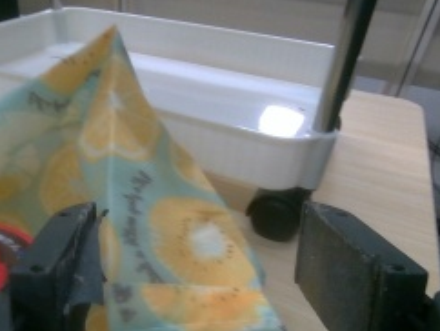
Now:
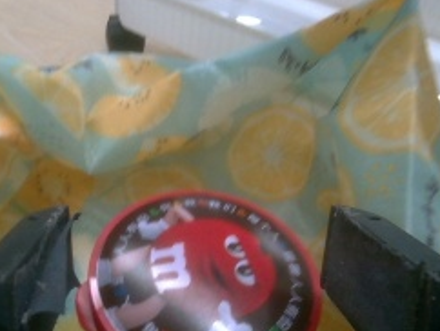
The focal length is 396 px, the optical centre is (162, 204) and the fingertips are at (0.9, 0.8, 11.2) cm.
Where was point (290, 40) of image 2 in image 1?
[32, 85]
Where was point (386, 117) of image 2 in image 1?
[99, 132]
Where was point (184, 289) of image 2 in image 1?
out of view
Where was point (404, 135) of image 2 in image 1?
[107, 143]
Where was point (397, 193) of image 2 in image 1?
[103, 189]
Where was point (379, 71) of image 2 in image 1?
[97, 99]
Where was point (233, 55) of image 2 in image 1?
out of view
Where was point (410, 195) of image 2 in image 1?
[110, 188]
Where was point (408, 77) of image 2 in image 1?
[110, 99]
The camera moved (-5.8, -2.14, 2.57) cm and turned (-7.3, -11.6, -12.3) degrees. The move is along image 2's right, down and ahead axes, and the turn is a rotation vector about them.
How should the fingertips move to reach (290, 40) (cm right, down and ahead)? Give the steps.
In image 1: (32, 85)
Lens distortion: small
With the camera's turn undone = (32, 85) rotated by (7.3, 11.6, 12.3) degrees = (145, 16)
Parallax in x = 145 - 290 = -145 px
Pixels from centre = 145 - 162 = -17 px
Depth = (focal length * move right - pixels from centre * move ahead) / parallax = (396 * (-5.8) - (-17) * 2.57) / (-145) = (-2296.8 - (-43.69)) / (-145) = -2253.11 / (-145) = 15.5 cm
Right of the camera = (x - centre x) * depth / focal length = (290 - 162) * 15.5 / 396 = 5.0 cm
Down from the camera = (y - centre y) * depth / focal length = (40 - 204) * 15.5 / 396 = -6.4 cm
From the fingertips = (right, down, depth) - fingertips = (5.0, -6.4, 15.5) - (0.9, 0.8, 11.2) = (4.1, -7.2, 4.3) cm
Between the fingers? no
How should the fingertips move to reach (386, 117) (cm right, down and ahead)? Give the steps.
In image 1: (99, 132)
Lens distortion: small
With the camera's turn undone = (99, 132) rotated by (7.3, 11.6, 12.3) degrees = (201, 76)
Parallax in x = 201 - 386 = -185 px
Pixels from centre = 201 - 162 = 39 px
Depth = (focal length * move right - pixels from centre * move ahead) / parallax = (396 * (-5.8) - 39 * 2.57) / (-185) = (-2296.8 - 100.23) / (-185) = -2397.03 / (-185) = 13.0 cm
Right of the camera = (x - centre x) * depth / focal length = (386 - 162) * 13.0 / 396 = 7.4 cm
Down from the camera = (y - centre y) * depth / focal length = (117 - 204) * 13.0 / 396 = -2.9 cm
From the fingertips = (right, down, depth) - fingertips = (7.4, -2.9, 13.0) - (0.9, 0.8, 11.2) = (6.5, -3.7, 1.8) cm
Between the fingers? no
